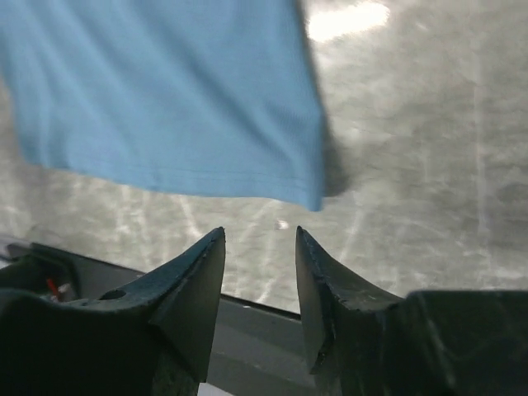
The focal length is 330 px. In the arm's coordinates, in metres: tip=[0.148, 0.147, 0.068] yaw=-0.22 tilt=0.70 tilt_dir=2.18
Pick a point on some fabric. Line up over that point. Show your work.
Fabric: at (180, 96)
Where the gripper would land: (316, 191)
Gap right in the picture ≈ -0.104 m
Gap up in the picture ≈ 0.049 m
Picture right, in the arm's axes = (cos(yaw), sin(yaw)) = (cos(-0.22), sin(-0.22)) = (0.976, -0.218)
Picture up, in the arm's axes = (-sin(yaw), cos(yaw)) = (0.218, 0.976)
Move = gap right * picture right + gap up * picture up = -0.104 * (0.976, -0.218) + 0.049 * (0.218, 0.976) = (-0.091, 0.070) m
Target = tip + move = (0.148, 0.147) + (-0.091, 0.070) = (0.057, 0.217) m
Length of the move = sqrt((-0.091)^2 + 0.070^2) = 0.115 m
Lined up already (within 0.02 m)? 0.115 >= 0.02, so no
